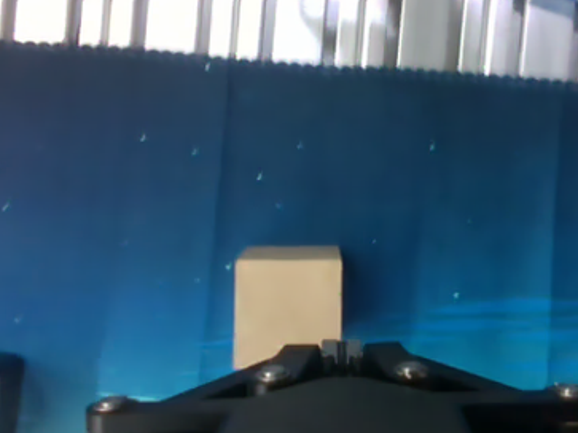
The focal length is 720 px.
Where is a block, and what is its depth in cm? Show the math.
Pixel: (290, 303)
Edges: (234, 307), (341, 307)
Span in the image = 341 - 234 = 107 px
Real span ≈ 5.9 cm
Depth = focal length × real span / span in the image = 720 × 5.9 / 107 = 39.7 cm
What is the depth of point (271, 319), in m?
0.40
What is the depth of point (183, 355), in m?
0.45
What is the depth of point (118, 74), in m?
0.45
